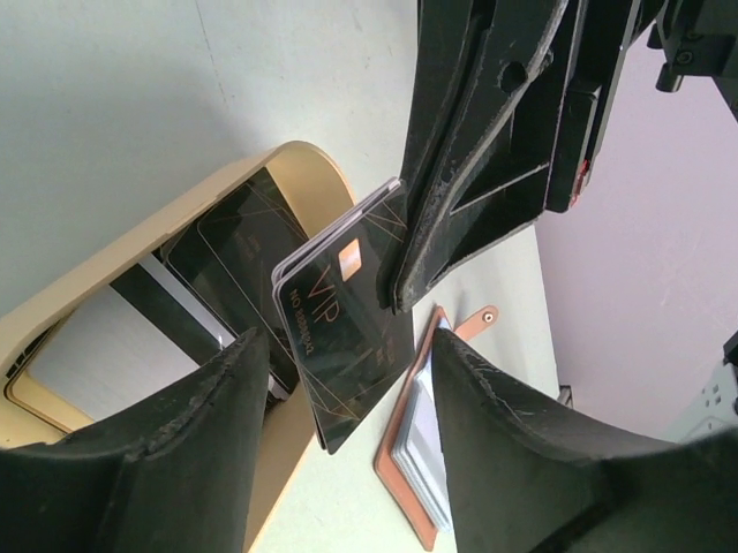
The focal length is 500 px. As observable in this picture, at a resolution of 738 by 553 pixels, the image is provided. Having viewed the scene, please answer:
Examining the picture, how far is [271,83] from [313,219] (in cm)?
8.3

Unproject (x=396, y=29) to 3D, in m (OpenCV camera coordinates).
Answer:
(0.023, -0.212, 0.424)

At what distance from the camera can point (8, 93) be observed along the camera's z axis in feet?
0.509

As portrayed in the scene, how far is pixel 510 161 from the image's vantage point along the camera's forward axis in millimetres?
186

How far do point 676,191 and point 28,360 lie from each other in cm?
84.1

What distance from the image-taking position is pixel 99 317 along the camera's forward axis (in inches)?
5.98

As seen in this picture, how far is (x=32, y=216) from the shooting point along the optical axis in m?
0.157

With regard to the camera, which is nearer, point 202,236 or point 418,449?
point 202,236

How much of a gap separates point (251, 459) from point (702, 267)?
81.7cm

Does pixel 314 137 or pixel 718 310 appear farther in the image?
pixel 718 310

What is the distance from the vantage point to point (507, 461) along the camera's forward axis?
74mm

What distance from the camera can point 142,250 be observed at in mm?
142

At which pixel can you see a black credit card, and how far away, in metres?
(347, 333), 0.151 metres

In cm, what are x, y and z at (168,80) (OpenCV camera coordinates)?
(-8.7, -8.5, 21.1)

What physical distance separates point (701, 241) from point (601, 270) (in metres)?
0.142

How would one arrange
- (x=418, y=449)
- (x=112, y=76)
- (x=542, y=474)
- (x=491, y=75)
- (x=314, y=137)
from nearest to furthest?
(x=542, y=474), (x=491, y=75), (x=112, y=76), (x=314, y=137), (x=418, y=449)

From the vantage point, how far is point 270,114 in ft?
0.876

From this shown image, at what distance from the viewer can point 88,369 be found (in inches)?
5.78
